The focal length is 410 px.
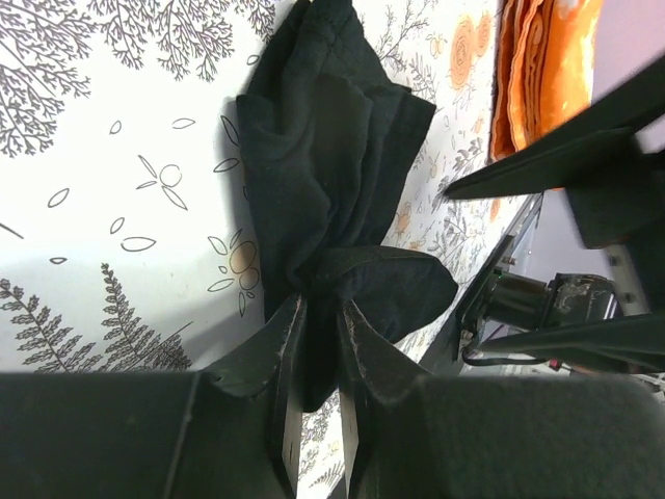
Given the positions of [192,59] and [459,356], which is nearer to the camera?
[192,59]

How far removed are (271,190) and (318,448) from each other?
0.550 feet

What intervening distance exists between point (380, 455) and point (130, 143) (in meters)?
0.092

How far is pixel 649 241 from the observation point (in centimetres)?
20.5

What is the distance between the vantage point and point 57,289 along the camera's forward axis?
0.317ft

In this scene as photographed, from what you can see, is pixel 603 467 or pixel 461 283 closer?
pixel 603 467

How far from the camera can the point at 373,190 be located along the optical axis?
164mm

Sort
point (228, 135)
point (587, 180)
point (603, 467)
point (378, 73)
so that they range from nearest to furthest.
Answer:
point (603, 467)
point (228, 135)
point (378, 73)
point (587, 180)

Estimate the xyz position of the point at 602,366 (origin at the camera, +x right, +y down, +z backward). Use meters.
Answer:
(0.140, 0.057, -0.202)

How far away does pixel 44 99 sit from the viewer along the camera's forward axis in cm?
8.5

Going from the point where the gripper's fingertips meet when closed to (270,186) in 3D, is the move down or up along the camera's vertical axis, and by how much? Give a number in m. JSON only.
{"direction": "up", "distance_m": 0.039}

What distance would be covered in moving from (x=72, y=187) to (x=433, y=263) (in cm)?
13.4

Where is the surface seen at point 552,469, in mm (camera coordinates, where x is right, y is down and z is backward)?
(17, 16, -29)

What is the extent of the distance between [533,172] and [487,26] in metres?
0.152

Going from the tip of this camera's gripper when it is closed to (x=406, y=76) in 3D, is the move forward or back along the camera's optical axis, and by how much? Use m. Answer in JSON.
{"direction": "forward", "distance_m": 0.062}

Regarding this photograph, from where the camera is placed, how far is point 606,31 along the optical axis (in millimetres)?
523

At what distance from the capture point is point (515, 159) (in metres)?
0.196

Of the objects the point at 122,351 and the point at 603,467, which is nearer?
the point at 603,467

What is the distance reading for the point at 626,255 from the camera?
0.208m

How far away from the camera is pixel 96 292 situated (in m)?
0.105

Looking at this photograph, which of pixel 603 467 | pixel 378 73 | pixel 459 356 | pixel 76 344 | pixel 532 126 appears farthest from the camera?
pixel 459 356

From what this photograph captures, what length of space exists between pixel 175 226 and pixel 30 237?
0.037m

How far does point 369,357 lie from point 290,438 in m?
0.024

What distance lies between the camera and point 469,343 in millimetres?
449

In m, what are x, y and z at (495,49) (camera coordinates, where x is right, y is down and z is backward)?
(0.134, -0.160, -0.316)

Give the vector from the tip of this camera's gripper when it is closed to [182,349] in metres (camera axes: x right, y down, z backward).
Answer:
(-0.045, 0.014, 0.016)

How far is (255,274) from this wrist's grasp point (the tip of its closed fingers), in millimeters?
27
